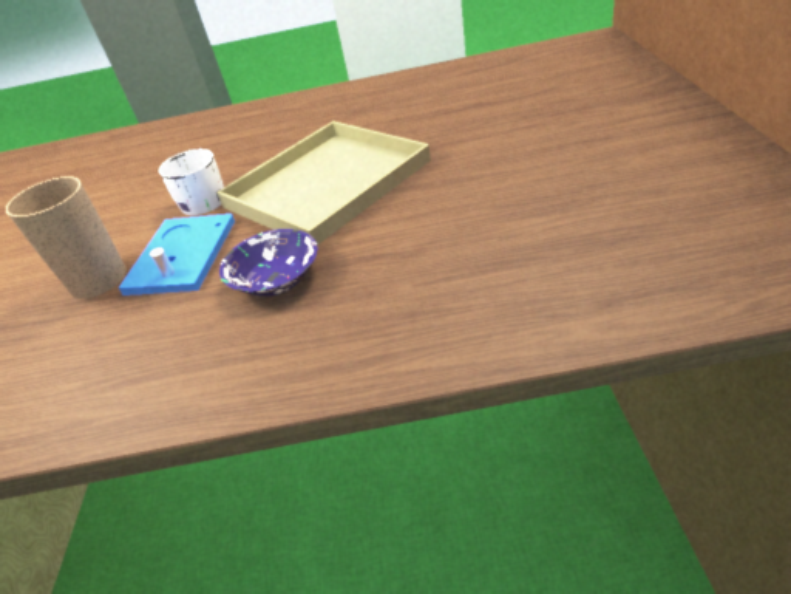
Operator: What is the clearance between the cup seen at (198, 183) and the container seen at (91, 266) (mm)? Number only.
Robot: 111
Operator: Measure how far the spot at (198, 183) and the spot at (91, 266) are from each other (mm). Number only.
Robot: 183
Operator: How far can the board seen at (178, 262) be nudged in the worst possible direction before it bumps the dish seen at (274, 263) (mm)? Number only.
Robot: 38
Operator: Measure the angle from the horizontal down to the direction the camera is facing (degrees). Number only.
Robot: 41
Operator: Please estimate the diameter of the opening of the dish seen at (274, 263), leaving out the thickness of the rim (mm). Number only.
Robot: 105
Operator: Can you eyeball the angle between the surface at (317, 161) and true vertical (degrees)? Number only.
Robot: 90
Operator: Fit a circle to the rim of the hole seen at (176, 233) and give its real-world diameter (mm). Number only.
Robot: 41
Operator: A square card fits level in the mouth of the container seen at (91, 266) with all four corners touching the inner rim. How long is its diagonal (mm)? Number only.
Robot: 79
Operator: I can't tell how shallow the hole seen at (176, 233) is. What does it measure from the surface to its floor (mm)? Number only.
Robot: 4
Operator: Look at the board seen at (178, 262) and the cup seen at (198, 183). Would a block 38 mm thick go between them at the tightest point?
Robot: nope
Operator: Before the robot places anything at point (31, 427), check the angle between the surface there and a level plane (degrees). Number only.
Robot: 0
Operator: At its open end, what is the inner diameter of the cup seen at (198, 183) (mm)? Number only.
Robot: 72
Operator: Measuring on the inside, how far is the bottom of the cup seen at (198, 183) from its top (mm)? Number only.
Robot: 60
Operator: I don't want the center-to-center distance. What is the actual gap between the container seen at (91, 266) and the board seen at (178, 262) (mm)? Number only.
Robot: 16
